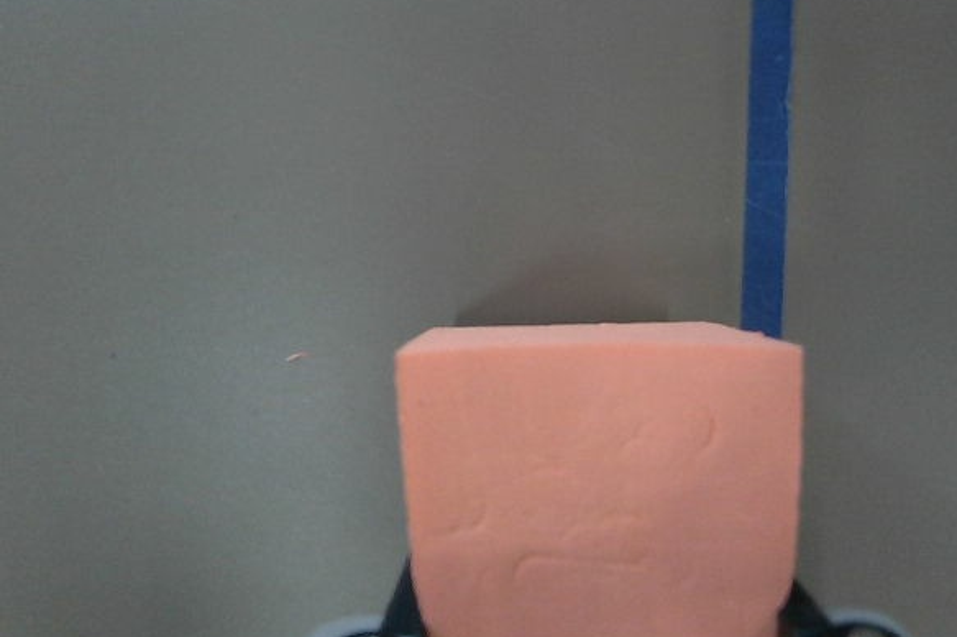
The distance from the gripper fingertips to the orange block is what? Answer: approx. 2.1 inches
